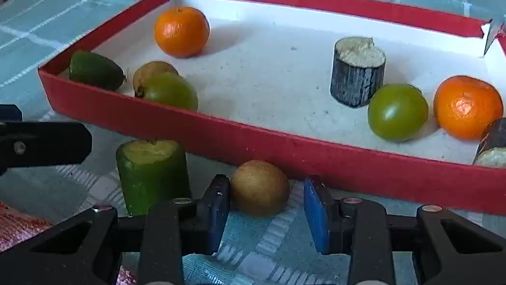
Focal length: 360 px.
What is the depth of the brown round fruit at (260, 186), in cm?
15.8
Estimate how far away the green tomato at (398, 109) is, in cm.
19.5
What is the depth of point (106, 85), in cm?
22.9
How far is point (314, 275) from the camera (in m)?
0.135
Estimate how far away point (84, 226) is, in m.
0.079
